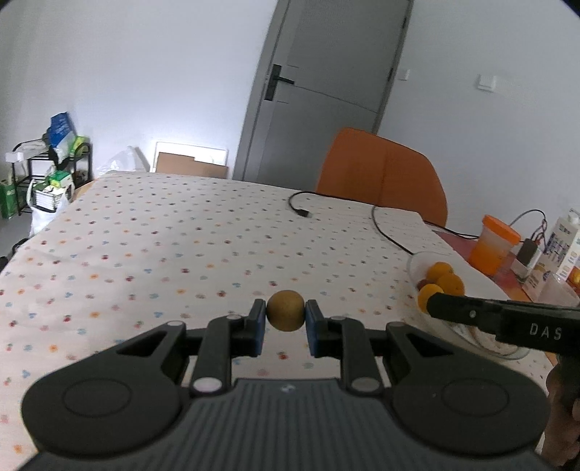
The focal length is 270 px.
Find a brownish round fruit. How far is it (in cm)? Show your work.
Position in the image: (285, 309)
Edges: (285, 290), (285, 331)
Span in the image = 331 - 290 = 41 px
True span ≈ 2.3 cm
Distance = focal length * true span / span in the image = 270 * 2.3 / 41 = 15.1 cm
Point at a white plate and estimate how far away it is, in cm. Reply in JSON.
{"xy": [478, 285], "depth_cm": 33.2}
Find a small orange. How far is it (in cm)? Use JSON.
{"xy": [427, 290], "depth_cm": 18.1}
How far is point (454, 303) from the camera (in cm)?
14.3
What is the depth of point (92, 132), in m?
1.279
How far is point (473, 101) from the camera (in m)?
0.890
